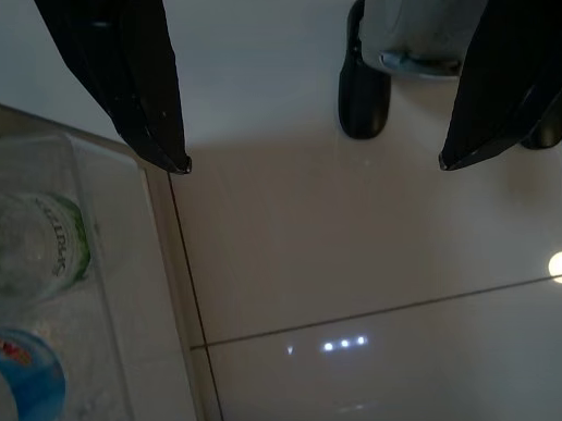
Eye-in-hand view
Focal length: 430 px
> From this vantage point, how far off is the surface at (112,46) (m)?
About 0.070 m.
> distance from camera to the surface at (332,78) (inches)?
About 23.9 in.
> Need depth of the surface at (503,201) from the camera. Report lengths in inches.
About 24.2 in.
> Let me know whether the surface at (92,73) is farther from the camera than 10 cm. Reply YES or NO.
NO.
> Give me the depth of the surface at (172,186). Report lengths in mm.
About 622 mm.
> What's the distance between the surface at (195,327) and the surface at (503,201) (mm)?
About 481 mm.
